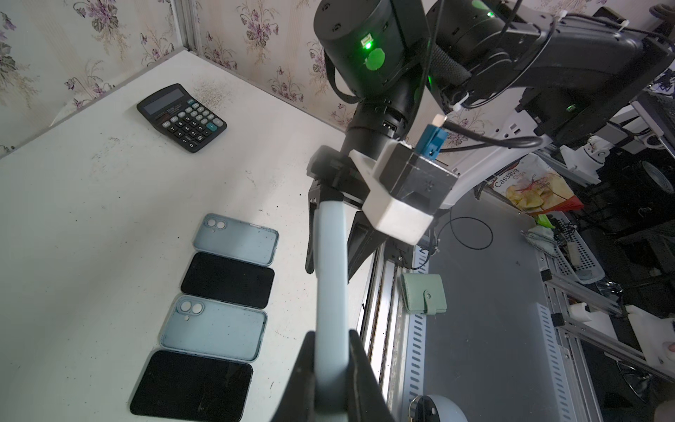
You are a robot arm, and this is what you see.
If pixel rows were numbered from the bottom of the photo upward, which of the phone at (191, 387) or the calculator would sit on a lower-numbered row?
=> the phone
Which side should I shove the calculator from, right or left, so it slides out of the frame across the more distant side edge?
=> left
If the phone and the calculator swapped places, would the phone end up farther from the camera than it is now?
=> yes
